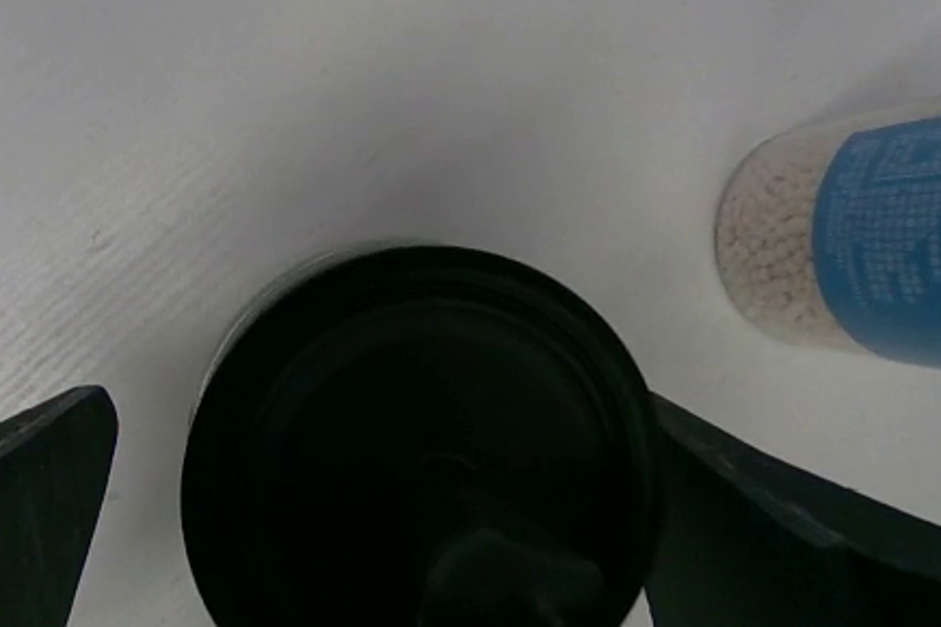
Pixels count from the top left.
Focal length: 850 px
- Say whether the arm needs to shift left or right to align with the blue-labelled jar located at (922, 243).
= right
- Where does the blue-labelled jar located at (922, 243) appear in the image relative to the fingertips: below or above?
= above
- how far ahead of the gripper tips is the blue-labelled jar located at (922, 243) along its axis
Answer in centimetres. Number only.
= 2.4
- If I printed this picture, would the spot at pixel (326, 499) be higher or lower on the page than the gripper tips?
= lower
